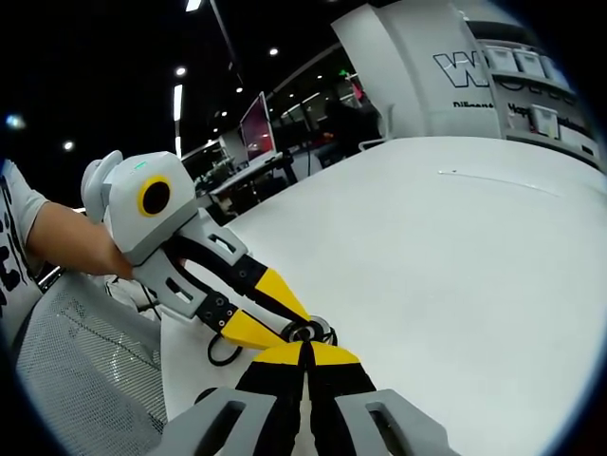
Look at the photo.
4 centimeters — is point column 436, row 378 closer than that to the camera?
Nope.
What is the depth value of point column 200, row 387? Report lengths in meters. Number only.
0.131
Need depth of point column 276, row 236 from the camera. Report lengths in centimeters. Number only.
35.2
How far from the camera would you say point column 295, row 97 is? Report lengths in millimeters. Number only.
3390
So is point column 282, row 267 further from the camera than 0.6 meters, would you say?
Nope.
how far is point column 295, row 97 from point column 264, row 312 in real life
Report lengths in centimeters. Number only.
446.1
